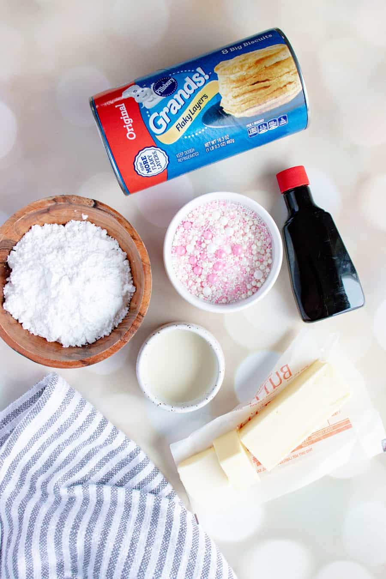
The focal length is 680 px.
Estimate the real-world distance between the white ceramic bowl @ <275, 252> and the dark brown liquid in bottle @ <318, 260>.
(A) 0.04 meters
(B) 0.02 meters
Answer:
A
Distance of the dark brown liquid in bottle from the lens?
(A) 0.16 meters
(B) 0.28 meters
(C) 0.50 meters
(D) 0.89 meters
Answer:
C
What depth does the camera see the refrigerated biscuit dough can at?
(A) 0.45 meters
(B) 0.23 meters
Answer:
A
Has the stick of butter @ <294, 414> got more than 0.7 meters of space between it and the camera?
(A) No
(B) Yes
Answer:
A
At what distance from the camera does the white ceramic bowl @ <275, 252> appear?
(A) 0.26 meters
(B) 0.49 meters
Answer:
B
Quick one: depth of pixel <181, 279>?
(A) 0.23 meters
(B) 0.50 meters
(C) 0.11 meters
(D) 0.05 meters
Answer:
B
